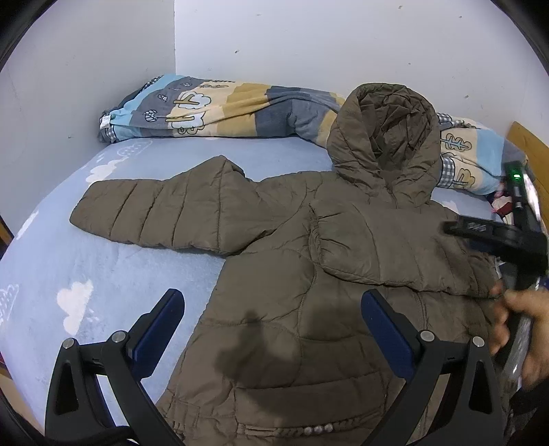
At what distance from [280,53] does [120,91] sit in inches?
27.93

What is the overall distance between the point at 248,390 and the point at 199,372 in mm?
46

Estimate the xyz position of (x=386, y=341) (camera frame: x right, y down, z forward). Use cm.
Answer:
(5.0, 4.9, 7.4)

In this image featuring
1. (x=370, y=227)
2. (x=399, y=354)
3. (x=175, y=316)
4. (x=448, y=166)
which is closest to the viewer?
(x=399, y=354)

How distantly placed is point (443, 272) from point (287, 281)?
229 millimetres

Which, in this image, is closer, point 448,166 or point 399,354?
point 399,354

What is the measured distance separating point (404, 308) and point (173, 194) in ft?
1.266

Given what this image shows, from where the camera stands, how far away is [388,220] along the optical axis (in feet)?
0.922

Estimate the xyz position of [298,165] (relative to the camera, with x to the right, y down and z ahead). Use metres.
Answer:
(0.058, -0.147, 0.468)

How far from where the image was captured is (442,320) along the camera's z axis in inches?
7.46

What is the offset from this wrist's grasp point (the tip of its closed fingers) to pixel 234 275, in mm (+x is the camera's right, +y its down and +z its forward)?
(-43, 16, 102)

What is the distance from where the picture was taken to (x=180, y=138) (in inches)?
22.15

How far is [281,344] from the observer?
18.0 centimetres

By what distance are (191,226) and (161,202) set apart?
0.103m

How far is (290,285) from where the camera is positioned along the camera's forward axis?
0.733 ft

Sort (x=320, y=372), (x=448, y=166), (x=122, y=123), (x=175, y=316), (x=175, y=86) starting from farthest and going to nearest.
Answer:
(x=175, y=86) → (x=122, y=123) → (x=448, y=166) → (x=320, y=372) → (x=175, y=316)

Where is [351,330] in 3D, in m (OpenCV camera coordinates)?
(0.080, 0.104, 0.189)

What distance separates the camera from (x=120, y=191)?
1.129 feet

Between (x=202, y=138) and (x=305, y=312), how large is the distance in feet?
1.817

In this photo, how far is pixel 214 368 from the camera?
153 mm

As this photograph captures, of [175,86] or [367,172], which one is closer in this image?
[367,172]

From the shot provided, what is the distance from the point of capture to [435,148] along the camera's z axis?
334 millimetres

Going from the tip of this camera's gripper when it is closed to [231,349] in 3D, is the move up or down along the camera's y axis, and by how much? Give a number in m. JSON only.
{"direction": "down", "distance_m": 0.075}

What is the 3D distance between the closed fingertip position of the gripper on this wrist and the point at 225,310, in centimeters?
9.4

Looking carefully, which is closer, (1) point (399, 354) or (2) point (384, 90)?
(1) point (399, 354)

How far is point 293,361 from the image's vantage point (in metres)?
0.169

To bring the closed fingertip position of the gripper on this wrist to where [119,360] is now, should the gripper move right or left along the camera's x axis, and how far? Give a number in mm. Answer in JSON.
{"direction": "left", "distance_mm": 54}
